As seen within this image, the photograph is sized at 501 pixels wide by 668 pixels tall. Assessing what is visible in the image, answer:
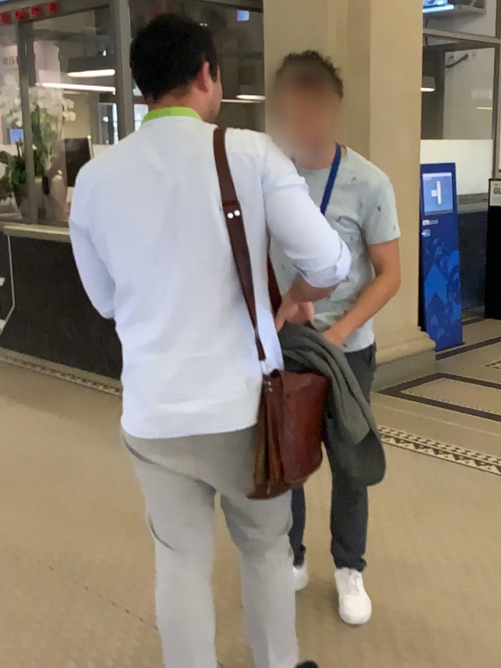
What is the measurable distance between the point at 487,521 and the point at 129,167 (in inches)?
91.9

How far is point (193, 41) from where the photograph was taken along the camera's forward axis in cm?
204

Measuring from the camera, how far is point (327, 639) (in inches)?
110

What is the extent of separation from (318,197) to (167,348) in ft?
2.76

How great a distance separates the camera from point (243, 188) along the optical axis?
1.93 metres

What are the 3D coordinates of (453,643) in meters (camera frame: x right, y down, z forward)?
(0.63, 0.96, 2.74)

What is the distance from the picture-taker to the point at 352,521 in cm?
255

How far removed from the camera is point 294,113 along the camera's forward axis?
252cm

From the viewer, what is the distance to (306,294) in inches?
87.5

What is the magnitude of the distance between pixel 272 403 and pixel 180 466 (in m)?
0.28

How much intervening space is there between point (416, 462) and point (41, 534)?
1.79 m

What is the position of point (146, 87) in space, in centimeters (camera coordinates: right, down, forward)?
(-23, -56, 203)

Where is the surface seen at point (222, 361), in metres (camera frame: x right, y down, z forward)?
(-0.06, 0.06, 2.01)

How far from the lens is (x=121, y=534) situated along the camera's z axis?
3.62 m

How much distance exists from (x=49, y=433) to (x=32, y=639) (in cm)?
211

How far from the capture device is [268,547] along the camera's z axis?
2280 millimetres

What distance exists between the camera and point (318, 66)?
2532 mm
